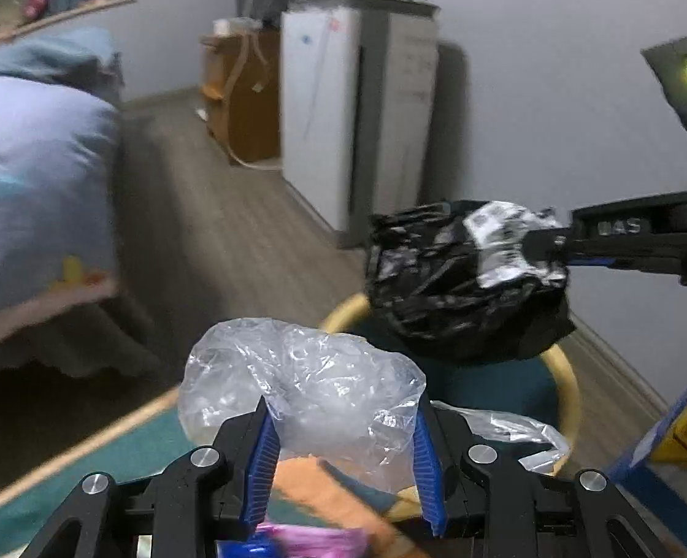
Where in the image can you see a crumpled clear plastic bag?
(309, 384)

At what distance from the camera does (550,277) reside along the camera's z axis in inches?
7.34

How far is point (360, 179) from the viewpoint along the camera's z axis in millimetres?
832

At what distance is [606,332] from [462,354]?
617 mm

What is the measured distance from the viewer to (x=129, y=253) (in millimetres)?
882

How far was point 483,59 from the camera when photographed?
0.68 m

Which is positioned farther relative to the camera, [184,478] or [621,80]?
[621,80]

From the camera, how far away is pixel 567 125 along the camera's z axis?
568mm

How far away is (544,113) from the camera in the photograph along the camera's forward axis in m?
0.60

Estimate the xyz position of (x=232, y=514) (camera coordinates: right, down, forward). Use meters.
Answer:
(-0.022, 0.046, 0.061)

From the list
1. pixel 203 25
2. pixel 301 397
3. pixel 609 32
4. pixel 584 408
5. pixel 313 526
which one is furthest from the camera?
pixel 203 25

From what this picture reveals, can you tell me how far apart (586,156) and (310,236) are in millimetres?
676

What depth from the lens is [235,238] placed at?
3.116 feet

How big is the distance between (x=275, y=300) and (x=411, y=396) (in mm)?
675

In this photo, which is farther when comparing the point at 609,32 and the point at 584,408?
the point at 584,408

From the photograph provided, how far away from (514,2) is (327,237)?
72.0cm

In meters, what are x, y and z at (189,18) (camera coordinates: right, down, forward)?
(-1.102, -1.886, 2.075)

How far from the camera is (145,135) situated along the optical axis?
168.9 cm
